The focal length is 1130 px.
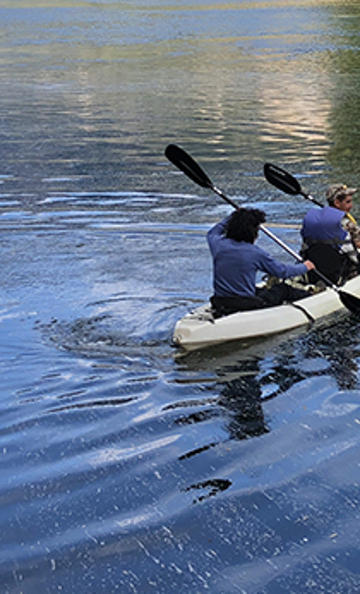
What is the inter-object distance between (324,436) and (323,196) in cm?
883

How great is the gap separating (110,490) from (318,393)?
8.93 feet

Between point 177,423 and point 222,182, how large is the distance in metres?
9.62

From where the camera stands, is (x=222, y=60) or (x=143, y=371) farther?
(x=222, y=60)

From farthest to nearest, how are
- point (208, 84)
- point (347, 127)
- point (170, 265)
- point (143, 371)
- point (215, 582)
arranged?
1. point (208, 84)
2. point (347, 127)
3. point (170, 265)
4. point (143, 371)
5. point (215, 582)

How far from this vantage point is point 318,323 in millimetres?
12895

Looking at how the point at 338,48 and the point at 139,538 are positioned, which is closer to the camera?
the point at 139,538

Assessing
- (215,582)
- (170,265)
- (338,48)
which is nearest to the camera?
(215,582)

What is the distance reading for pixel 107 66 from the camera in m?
36.4

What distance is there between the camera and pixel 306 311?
41.6 ft

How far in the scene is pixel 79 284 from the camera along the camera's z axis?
567 inches

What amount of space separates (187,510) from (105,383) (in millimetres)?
2903

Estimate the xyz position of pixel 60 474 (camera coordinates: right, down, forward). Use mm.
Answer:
(-913, 1357, 9124)

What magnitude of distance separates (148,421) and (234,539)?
244cm

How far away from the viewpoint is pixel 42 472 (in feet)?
30.1

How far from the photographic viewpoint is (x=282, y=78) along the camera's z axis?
31.6 metres

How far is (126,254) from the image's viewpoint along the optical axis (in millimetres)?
15573

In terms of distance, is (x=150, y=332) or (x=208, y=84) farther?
(x=208, y=84)

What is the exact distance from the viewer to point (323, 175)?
19.5m

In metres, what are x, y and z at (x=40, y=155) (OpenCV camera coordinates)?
(-2.79, -2.83, 22.62)

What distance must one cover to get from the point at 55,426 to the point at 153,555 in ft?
8.48

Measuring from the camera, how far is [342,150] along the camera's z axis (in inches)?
853

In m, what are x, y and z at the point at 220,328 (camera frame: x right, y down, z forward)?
(0.43, 0.33, 11.98)
